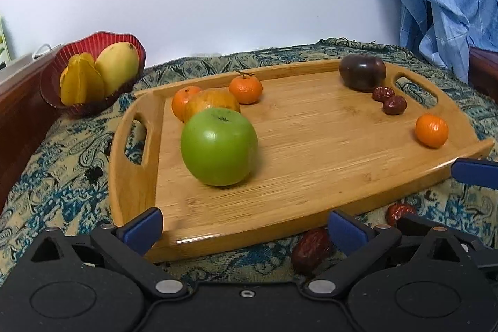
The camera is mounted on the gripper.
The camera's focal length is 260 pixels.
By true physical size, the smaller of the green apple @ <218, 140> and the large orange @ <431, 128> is the large orange.
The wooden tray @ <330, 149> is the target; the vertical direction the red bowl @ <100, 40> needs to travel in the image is down.
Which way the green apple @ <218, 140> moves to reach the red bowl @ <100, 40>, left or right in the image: left.
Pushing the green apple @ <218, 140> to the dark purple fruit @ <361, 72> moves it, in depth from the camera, farther
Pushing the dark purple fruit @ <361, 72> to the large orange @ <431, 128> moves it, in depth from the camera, closer
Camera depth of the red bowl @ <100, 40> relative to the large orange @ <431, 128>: farther.
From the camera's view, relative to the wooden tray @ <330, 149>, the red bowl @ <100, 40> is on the left.
